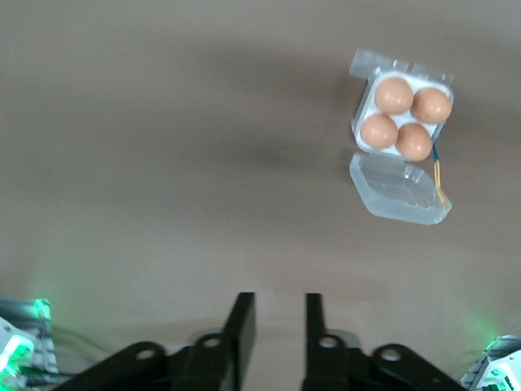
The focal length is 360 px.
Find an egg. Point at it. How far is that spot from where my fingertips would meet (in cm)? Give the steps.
Where the fingertips would meet: at (279, 314), depth ≈ 16.4 cm
Egg: at (415, 144), depth ≈ 43.3 cm
Forward = object depth − fingertip depth = 43.3 − 16.4 = 26.9 cm
Right of the fingertips ≈ 14.5 cm
Down from the fingertips ≈ -10.1 cm
Total distance = √(forward² + right² + down²) = √(26.9² + 14.5² + (-10.1)²) = 32.2 cm
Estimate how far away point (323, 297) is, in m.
0.625
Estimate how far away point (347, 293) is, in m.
0.626
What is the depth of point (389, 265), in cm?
60.5
